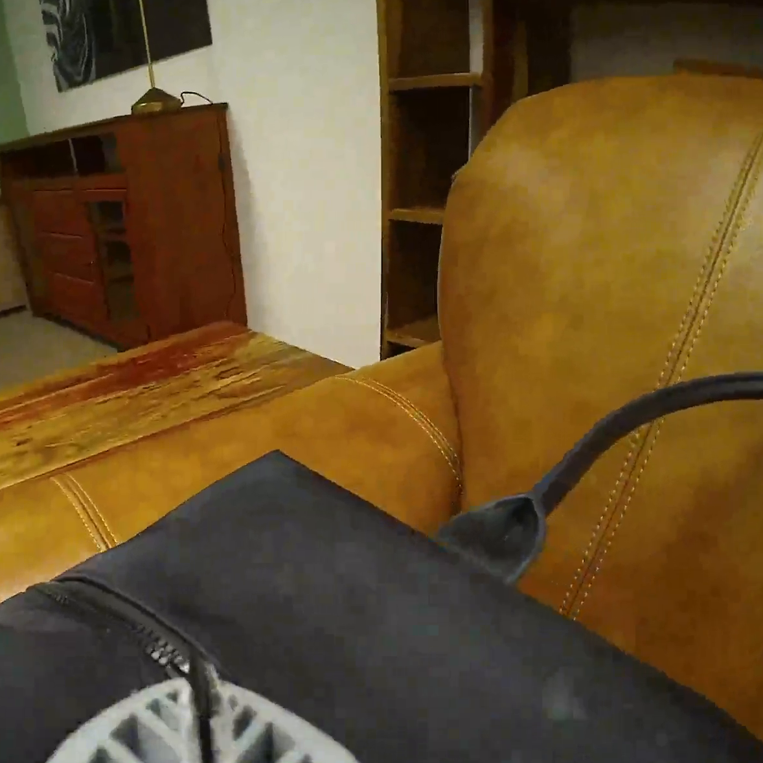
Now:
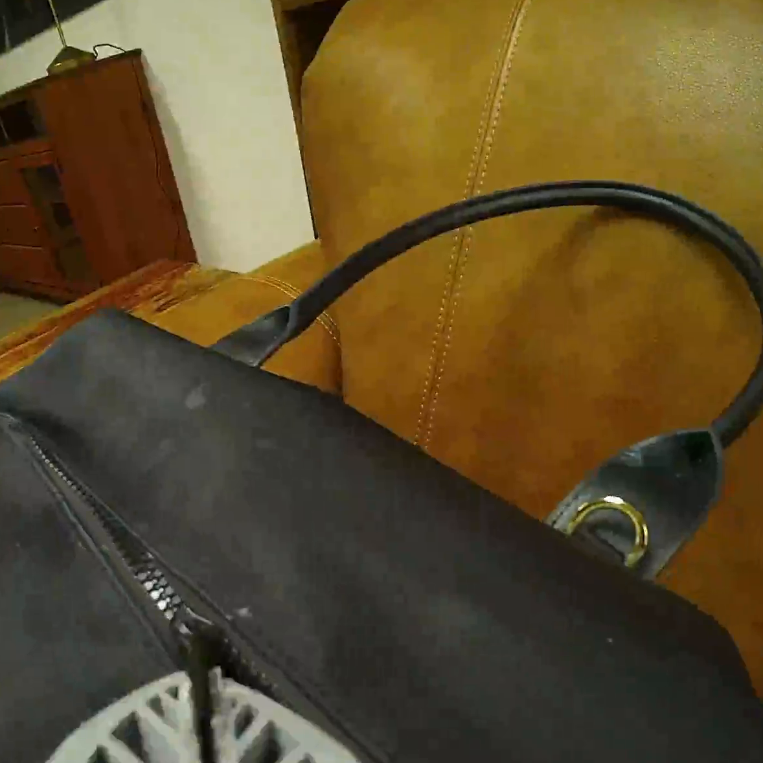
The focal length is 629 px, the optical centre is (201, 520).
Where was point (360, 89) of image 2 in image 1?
[528, 204]
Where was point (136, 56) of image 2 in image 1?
[223, 110]
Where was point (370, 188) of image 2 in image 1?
[533, 319]
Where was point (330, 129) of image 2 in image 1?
[486, 238]
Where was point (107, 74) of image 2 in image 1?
[189, 123]
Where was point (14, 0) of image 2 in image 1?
[103, 32]
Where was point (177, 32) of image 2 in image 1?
[270, 93]
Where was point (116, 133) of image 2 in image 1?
[189, 183]
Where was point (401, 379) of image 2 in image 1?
[544, 542]
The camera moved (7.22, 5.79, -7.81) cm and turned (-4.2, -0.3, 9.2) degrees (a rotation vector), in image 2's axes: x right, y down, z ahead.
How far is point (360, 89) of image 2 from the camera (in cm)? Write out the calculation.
Same point in image 1: (528, 204)
Lens distortion: too large to triangulate
Estimated depth ~ 48.7 cm
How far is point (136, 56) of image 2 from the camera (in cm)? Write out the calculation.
Same point in image 1: (223, 110)
Lens distortion: too large to triangulate
Estimated depth ~ 214.0 cm
